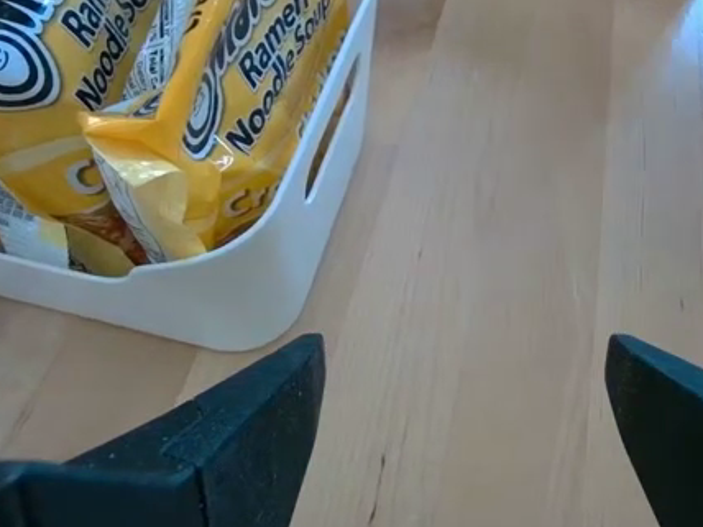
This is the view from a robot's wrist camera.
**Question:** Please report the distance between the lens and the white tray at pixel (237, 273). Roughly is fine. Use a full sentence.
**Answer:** The range from the camera to the white tray at pixel (237, 273) is 6 inches.

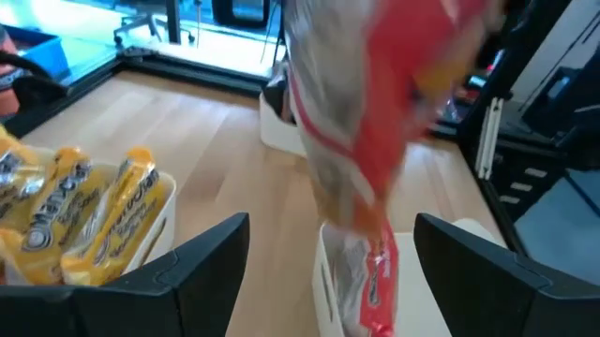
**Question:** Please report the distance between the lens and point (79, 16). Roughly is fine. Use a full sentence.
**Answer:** The range from the camera to point (79, 16) is 116 inches.

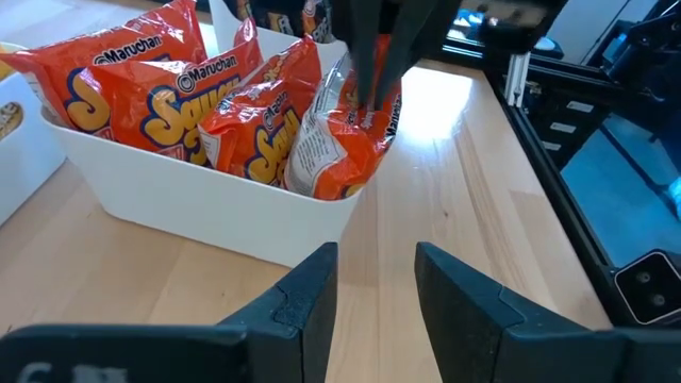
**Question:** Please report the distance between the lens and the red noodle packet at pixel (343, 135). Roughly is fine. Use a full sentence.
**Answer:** The range from the camera to the red noodle packet at pixel (343, 135) is 7 inches.

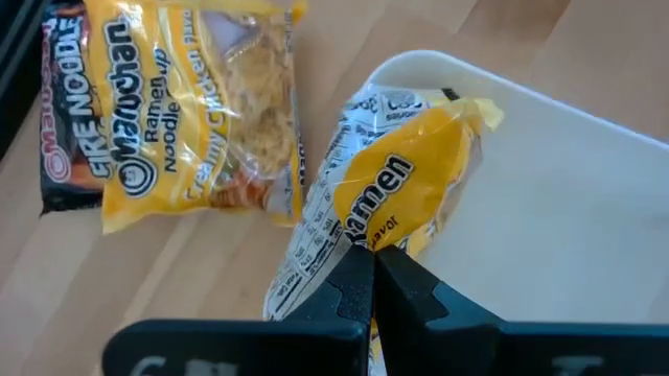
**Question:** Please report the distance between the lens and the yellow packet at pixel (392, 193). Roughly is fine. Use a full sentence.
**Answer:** The range from the camera to the yellow packet at pixel (392, 193) is 4 inches.

